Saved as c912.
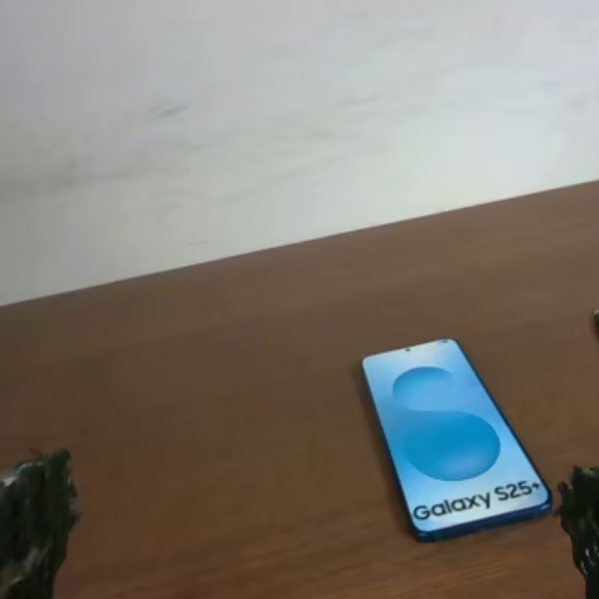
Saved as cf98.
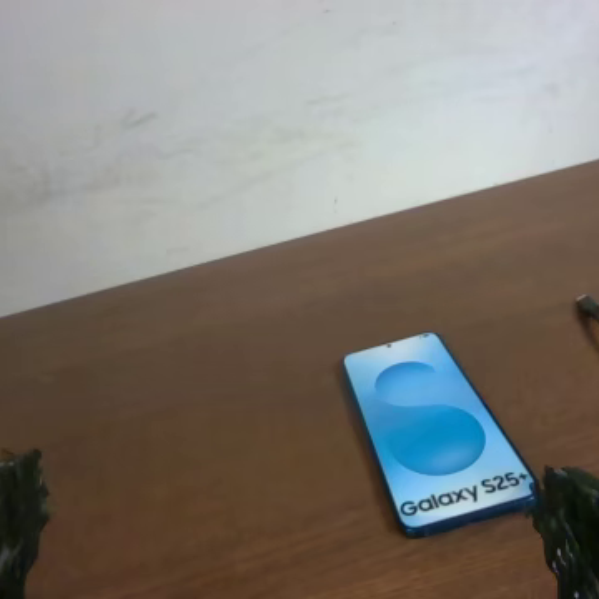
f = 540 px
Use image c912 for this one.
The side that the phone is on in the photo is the right.
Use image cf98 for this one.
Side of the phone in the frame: right.
